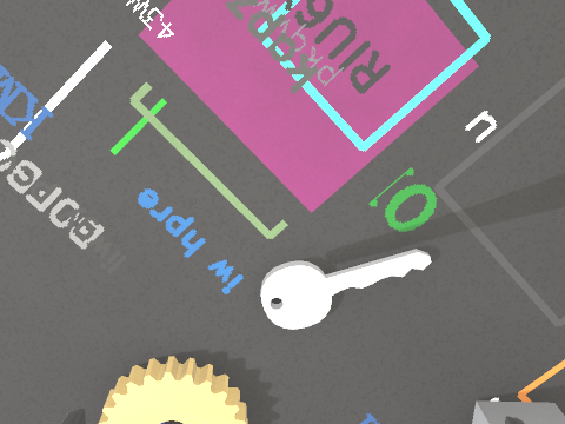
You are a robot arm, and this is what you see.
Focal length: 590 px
(1) I want to know how far the key at (318, 287) is from the camera. Give it in centimeters.
Solution: 18.1
(2) Let me check the distance from point (445, 223) to the key at (318, 287). Give it in centimeters.
Solution: 4.3
(3) What's the depth to point (445, 223), in centimeters?
Solution: 18.0
(4) Say how far point (378, 90) is from point (371, 191). Give it in centimeters.
Solution: 3.0
(5) In three-dimensional space, how far apart are point (39, 27) and point (403, 359), in centimeters?
Solution: 14.9
(6) Range to point (371, 191), in centimeters?
Solution: 17.6
(7) Which one's further back, point (403, 359) or point (39, 27)?
Solution: point (403, 359)
